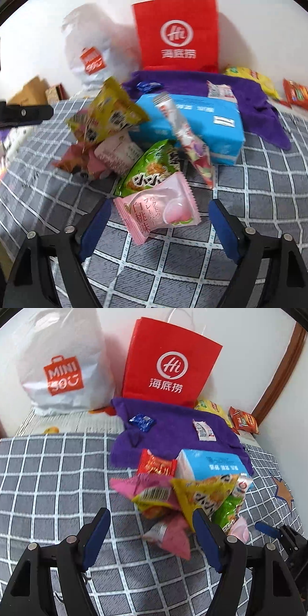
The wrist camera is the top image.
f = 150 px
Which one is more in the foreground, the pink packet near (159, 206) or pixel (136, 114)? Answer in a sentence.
Of pixel (136, 114) and the pink packet near (159, 206), the one nearer the lens is the pink packet near (159, 206).
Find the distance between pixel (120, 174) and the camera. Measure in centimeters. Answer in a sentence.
Pixel (120, 174) appears at a camera distance of 17.0 cm.
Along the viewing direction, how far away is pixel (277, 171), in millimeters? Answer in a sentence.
Pixel (277, 171) appears at a camera distance of 159 mm.
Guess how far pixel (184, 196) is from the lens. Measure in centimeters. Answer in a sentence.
Pixel (184, 196) lies at roughly 12.6 cm from the camera.
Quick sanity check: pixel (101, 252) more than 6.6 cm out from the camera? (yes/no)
yes
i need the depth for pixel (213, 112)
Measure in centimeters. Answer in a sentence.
From the viewpoint of this photo, pixel (213, 112) is 16.9 cm away.
